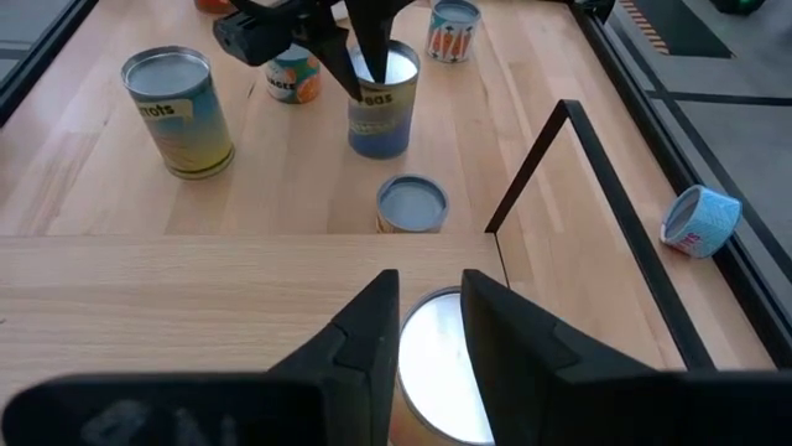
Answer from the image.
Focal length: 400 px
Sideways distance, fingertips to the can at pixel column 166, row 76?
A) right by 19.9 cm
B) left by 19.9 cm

B

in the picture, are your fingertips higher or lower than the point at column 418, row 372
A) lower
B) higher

B

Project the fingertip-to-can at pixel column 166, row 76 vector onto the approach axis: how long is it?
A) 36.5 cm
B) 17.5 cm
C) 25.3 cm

C

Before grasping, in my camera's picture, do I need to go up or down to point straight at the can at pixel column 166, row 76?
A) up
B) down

A

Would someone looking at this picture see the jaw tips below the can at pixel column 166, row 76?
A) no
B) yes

B

